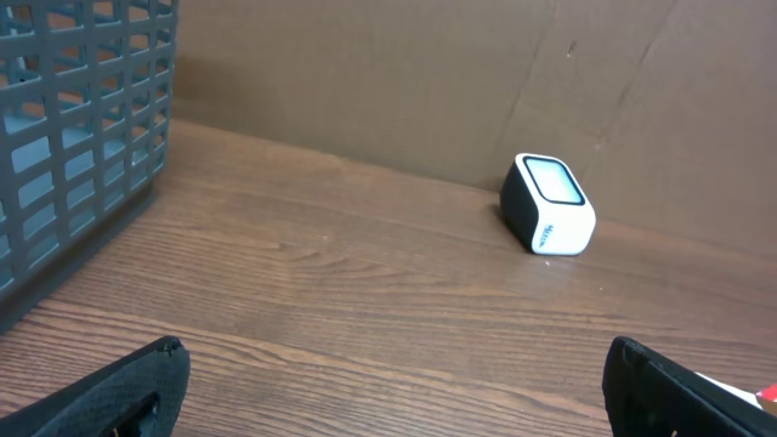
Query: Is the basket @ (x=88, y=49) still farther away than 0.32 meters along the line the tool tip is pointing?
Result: No
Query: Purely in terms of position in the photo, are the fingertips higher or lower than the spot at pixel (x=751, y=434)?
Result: In the photo, the fingertips appear higher than the spot at pixel (x=751, y=434).
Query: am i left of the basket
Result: No
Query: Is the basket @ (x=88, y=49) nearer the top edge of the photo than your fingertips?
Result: Yes.
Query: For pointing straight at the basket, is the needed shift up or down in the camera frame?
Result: The answer is up.
